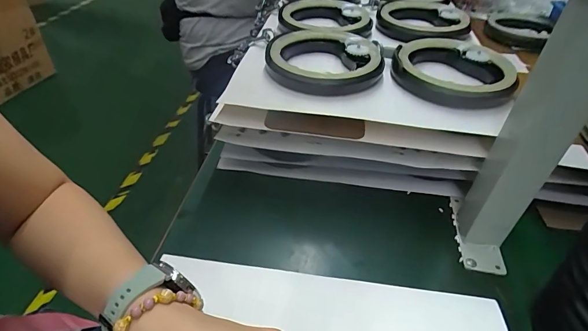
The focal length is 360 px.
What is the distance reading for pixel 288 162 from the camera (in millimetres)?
413

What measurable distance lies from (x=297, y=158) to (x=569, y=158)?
1.003 feet

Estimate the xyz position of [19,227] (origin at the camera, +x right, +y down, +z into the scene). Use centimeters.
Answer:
(-22.2, 5.0, 29.1)

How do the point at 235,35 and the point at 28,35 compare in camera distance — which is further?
the point at 28,35

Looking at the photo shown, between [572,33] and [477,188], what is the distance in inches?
6.95

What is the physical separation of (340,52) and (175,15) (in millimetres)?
817

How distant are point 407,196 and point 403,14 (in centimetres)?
29.9

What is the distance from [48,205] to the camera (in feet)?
0.964

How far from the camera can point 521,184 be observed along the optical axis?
0.307 metres

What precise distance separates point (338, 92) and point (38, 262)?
30.4cm

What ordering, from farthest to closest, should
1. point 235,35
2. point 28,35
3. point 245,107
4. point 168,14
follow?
point 28,35
point 168,14
point 235,35
point 245,107

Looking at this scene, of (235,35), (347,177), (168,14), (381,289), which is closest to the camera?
(381,289)

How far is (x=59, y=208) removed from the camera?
0.292 meters

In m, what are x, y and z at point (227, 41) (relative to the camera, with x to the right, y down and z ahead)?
(-0.190, -0.352, 1.022)

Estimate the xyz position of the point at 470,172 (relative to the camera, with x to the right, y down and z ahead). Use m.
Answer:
(0.182, 0.007, 0.372)

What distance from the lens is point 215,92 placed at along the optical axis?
1179mm

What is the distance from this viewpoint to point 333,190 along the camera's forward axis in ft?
1.414

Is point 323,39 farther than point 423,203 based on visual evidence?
Yes

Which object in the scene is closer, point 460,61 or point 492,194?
point 492,194

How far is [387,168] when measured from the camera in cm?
39.2

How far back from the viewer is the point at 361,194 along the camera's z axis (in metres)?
0.427

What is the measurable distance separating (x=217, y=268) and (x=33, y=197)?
0.532ft

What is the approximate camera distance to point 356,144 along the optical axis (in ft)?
1.203
